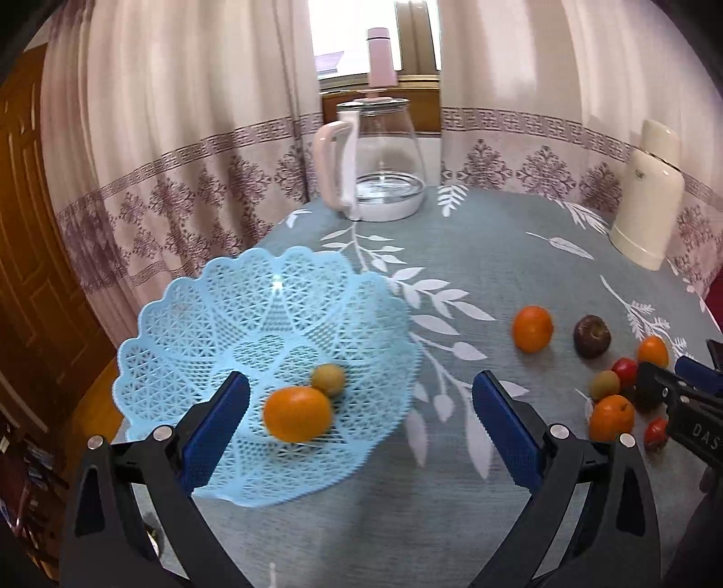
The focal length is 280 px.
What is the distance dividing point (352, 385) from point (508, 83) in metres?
0.63

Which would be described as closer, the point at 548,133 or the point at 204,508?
the point at 204,508

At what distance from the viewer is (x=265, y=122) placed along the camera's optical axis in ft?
1.70

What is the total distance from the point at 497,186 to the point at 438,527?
0.64 m

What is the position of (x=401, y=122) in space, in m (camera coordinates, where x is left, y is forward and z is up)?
(-0.065, 0.361, 0.264)

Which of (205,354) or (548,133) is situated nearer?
(205,354)

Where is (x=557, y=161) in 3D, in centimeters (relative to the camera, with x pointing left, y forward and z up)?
(-43.7, 44.0, 29.5)

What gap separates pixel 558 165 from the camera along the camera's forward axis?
1.458 feet

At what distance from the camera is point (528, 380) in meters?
0.19

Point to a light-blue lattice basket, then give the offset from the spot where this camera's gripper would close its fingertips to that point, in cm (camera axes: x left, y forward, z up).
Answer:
[253, 312], offset (9.9, 12.0, 1.9)

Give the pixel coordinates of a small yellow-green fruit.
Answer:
[329, 380]

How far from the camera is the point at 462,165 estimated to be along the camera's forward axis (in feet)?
1.65

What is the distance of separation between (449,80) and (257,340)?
552 millimetres

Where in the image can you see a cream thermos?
(649, 199)

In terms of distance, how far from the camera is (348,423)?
169 mm

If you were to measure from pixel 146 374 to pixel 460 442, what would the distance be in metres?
0.23

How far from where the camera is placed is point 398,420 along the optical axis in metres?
0.13

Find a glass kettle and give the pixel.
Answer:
[375,168]

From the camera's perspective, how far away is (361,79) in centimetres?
58.2

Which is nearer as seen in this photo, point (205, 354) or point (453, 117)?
point (205, 354)

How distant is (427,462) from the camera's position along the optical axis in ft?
0.50
